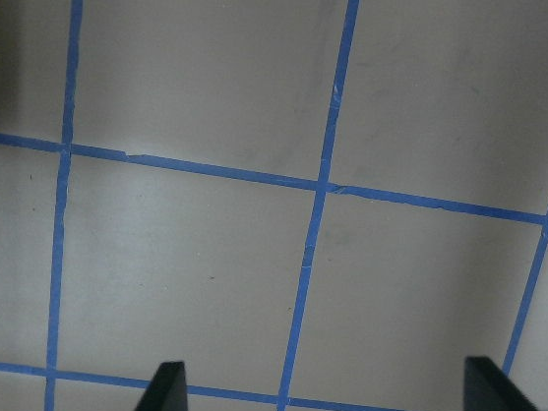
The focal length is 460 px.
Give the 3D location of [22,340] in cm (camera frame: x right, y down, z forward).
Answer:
(-26.5, 14.2, 48.8)

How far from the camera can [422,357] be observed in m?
0.504

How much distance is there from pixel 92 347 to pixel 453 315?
38.9cm

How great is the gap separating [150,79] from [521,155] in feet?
1.234

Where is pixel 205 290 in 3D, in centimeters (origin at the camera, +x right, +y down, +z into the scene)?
(-7.2, 8.9, 48.1)

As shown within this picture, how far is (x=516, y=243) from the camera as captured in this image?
478 mm

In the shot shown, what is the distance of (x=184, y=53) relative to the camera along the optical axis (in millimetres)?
430

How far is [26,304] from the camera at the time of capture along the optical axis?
48.0 cm

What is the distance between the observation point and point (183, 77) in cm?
43.5

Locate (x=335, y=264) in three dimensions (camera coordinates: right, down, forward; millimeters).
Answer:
(65, 62, 479)

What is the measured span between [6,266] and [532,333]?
1.857ft

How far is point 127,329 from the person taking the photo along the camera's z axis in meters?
0.489

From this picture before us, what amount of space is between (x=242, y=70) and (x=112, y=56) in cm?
12.0

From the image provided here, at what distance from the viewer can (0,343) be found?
489 mm

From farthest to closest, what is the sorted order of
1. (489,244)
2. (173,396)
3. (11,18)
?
1. (489,244)
2. (11,18)
3. (173,396)

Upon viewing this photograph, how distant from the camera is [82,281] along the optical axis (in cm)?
47.6

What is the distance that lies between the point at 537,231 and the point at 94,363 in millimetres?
492

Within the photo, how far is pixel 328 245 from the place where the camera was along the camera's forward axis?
0.474m

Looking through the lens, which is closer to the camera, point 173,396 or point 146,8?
point 173,396

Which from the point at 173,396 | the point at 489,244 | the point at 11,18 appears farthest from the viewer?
the point at 489,244

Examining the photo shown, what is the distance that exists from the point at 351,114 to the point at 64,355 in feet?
1.285

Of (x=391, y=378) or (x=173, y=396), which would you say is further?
(x=391, y=378)
